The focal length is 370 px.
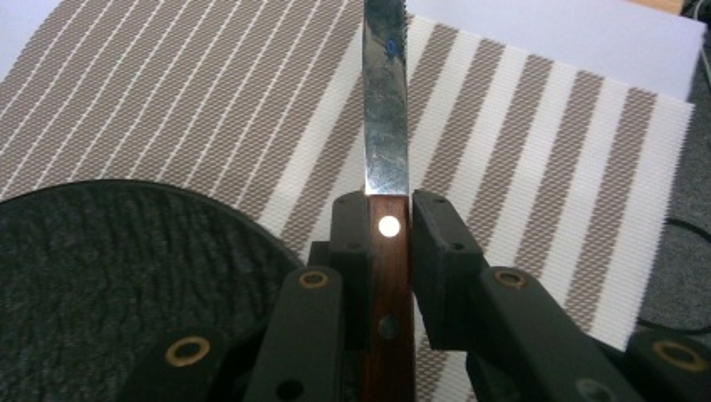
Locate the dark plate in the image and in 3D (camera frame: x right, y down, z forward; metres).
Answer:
(109, 268), at (-0.092, 0.026, 0.136)

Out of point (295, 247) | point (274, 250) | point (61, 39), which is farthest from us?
point (61, 39)

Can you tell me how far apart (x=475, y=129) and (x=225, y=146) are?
0.362 feet

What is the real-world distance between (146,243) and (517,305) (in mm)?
128

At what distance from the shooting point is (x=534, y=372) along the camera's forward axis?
0.049 meters

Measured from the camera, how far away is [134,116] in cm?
16.9

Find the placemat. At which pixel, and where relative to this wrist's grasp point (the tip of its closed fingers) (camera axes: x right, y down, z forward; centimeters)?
(545, 168), offset (7.1, -2.0, 4.0)

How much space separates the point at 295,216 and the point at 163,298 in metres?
0.058

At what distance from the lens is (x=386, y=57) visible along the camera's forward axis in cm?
10.2

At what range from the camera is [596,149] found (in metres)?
0.153

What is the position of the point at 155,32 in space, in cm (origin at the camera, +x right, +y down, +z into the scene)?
(-10.0, -8.4, 18.0)

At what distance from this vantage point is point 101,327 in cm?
13.3

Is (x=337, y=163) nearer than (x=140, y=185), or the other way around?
(x=140, y=185)

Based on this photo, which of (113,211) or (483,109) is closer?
(113,211)

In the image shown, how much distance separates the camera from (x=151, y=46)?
0.586 feet

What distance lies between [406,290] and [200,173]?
4.44 inches

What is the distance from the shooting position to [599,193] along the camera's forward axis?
0.148m

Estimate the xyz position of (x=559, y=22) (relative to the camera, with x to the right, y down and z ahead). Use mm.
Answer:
(96, -84, 170)

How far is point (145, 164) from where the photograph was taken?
0.531 ft
